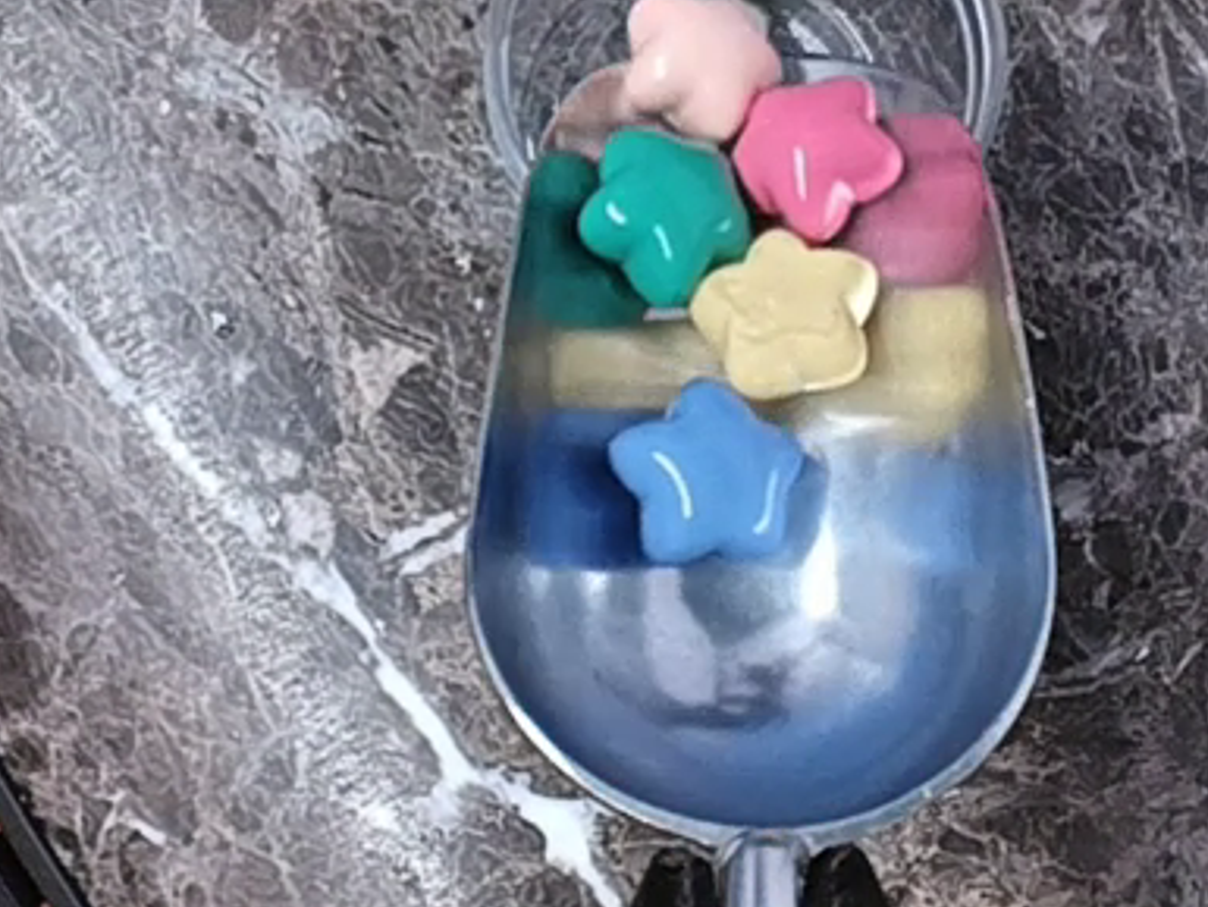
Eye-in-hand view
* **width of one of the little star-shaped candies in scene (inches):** 0.9
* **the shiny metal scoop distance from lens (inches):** 4.2
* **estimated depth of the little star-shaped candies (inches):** 5.2
